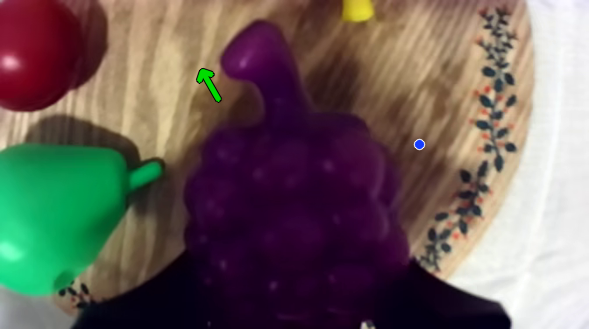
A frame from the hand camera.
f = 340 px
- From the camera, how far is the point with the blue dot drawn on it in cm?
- Approximately 14.2 centimetres.
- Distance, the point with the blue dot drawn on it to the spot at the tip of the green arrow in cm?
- It comes to 9.6 centimetres.
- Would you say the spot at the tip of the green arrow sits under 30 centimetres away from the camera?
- Yes.
